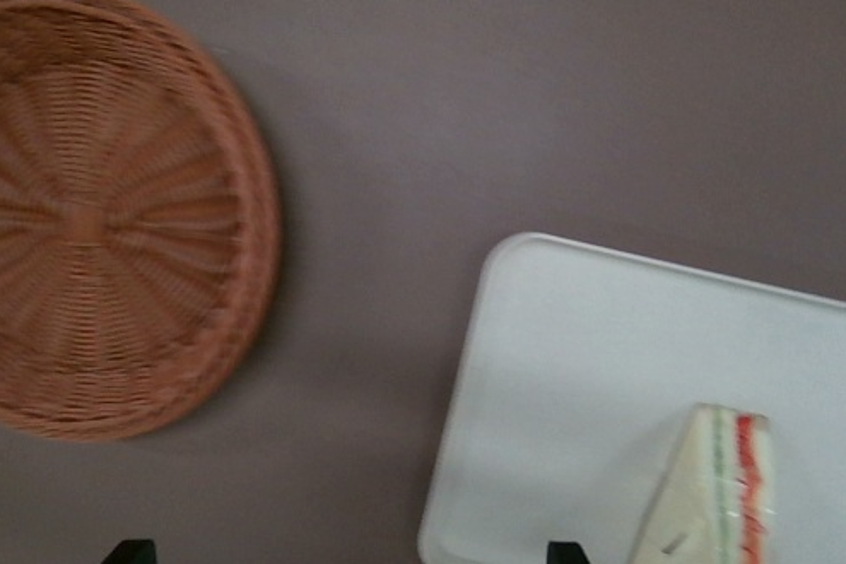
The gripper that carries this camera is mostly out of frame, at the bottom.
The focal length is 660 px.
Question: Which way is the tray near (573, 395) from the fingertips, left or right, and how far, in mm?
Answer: right: 133 mm

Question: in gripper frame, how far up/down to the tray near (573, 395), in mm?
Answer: down: 40 mm

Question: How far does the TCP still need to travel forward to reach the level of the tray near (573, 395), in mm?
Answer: 305 mm

